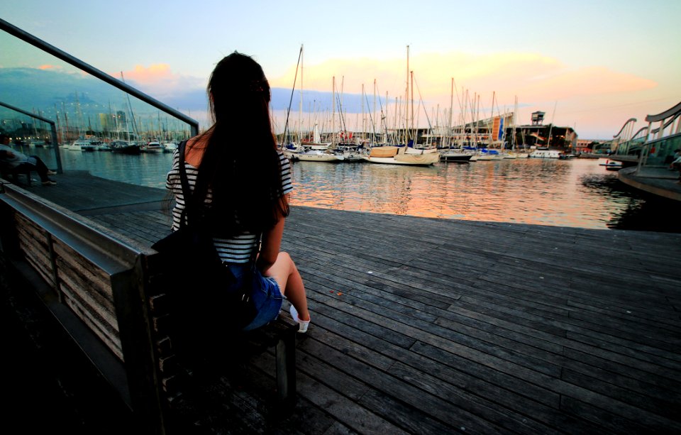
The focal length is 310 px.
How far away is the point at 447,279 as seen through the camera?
10.0ft

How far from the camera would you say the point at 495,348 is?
2.03 meters

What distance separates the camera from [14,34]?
3.22 meters

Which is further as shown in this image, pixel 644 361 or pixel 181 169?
pixel 644 361

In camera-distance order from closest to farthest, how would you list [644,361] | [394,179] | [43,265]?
1. [644,361]
2. [43,265]
3. [394,179]

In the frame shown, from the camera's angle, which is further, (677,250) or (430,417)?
(677,250)

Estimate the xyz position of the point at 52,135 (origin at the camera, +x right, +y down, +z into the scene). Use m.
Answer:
(-4.85, -1.38, 5.29)

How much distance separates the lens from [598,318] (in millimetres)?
2412

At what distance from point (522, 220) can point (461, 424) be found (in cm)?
1221

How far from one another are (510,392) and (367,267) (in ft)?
6.00

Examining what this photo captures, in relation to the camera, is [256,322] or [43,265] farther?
[43,265]

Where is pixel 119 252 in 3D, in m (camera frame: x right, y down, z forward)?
(-0.71, 0.11, 1.01)

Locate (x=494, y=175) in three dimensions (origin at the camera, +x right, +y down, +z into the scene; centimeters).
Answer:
(1480, -403, 3023)

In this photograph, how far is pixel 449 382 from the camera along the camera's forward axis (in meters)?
1.72

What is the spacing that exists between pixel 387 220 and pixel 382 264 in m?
2.02

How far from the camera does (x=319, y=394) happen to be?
1611 mm

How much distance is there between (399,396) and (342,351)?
1.49ft

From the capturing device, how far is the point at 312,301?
8.46 feet

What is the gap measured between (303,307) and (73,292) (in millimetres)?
1323

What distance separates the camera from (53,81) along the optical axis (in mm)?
4301

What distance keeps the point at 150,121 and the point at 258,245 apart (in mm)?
4805

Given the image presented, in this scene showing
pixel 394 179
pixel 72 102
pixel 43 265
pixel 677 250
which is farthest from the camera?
pixel 394 179

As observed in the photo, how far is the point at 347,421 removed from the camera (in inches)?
57.2
